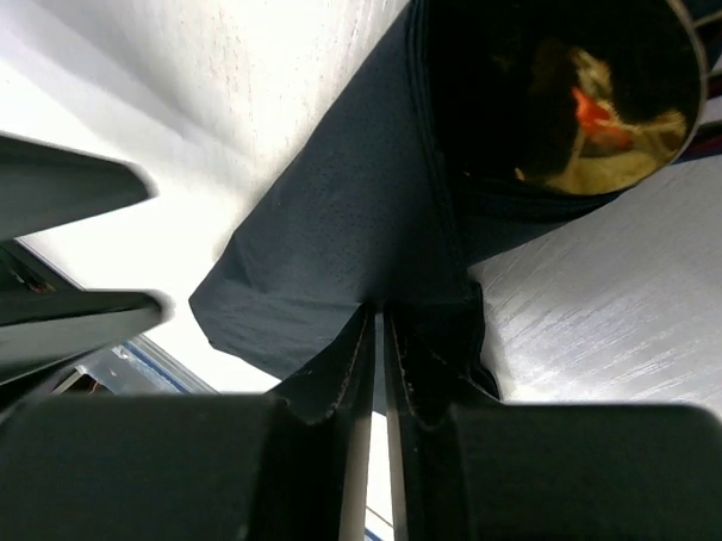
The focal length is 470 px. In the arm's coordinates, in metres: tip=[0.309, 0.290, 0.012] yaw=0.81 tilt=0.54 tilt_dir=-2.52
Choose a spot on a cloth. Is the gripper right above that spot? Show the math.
Cloth: at (334, 219)
Spot straight below the gripper: (389, 300)
Error right in the picture ≈ -0.008 m
Error up in the picture ≈ 0.042 m
Picture right, in the arm's axes = (cos(yaw), sin(yaw)) = (cos(0.81), sin(0.81)) = (0.689, 0.724)
Picture up, in the arm's axes = (-sin(yaw), cos(yaw)) = (-0.724, 0.689)
Move = error right × picture right + error up × picture up = -0.008 × (0.689, 0.724) + 0.042 × (-0.724, 0.689) = (-0.036, 0.023) m
Target = tip + move = (0.309, 0.290) + (-0.036, 0.023) = (0.273, 0.313) m
Length of the move = √((-0.036)² + 0.023²) = 0.043 m
Lined up (within 0.02 m)? 0.043 ≥ 0.02, so no
